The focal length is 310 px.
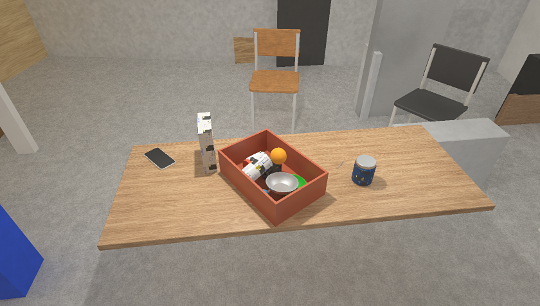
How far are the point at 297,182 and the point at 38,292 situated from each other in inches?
65.22

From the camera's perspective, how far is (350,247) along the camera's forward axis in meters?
1.989

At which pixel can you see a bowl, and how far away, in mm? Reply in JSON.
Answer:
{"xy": [281, 182], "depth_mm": 1254}

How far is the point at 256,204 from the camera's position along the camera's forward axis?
1.180m

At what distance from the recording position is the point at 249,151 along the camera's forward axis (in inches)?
54.99

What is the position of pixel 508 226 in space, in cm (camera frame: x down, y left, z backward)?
(50.5, -163.3, -212.1)

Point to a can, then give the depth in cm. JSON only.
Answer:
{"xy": [258, 166], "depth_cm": 120.2}

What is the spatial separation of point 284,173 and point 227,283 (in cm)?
91.3

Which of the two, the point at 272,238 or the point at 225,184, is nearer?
the point at 225,184

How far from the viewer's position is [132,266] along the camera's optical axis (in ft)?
6.163

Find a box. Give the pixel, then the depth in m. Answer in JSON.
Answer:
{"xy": [206, 142], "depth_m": 1.248}

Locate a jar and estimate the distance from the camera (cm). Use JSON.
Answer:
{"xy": [364, 170], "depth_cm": 123.2}

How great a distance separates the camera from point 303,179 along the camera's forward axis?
1.274 meters

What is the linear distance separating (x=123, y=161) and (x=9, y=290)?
118.9 cm

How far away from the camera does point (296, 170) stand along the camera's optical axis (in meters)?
1.337

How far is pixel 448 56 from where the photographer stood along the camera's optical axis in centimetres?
244.2

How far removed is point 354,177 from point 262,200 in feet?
1.364

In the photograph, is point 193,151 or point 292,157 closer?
point 292,157

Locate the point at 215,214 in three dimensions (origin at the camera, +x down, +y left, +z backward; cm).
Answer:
(23.2, 20.8, -117.0)

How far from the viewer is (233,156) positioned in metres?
1.349
